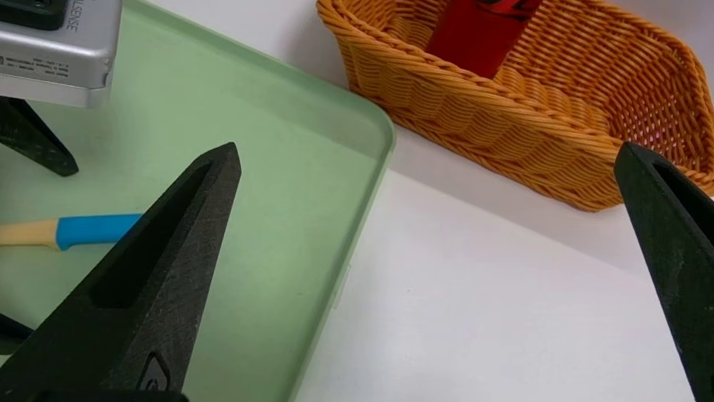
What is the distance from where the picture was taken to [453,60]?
1.132 feet

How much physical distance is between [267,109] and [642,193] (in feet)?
0.950

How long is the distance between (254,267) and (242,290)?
1.5cm

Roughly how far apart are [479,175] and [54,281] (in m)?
0.279

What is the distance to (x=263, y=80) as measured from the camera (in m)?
0.368

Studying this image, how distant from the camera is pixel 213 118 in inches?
13.22

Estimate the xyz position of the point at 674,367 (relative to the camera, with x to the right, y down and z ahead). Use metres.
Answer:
(0.210, 0.110, 0.317)

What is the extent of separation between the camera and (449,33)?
337 mm

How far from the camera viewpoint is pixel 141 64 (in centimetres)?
34.7

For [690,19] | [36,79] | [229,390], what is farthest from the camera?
[690,19]

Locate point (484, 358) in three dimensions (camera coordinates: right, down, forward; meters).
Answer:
(0.075, 0.092, 0.288)

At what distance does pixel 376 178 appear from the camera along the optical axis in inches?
13.41

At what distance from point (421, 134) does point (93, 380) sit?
332 millimetres

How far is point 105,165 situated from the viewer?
0.296 metres

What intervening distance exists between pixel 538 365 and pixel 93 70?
27.4cm

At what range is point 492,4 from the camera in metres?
0.304

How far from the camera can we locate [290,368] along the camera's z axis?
10.10 inches

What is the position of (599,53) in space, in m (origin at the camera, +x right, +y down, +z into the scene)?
(0.217, -0.132, 0.423)

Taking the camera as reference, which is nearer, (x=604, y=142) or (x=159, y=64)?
(x=604, y=142)

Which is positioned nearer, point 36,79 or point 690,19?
point 36,79

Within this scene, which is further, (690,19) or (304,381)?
(690,19)

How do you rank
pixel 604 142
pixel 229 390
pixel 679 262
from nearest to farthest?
1. pixel 679 262
2. pixel 229 390
3. pixel 604 142

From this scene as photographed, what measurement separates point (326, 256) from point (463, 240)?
0.321ft
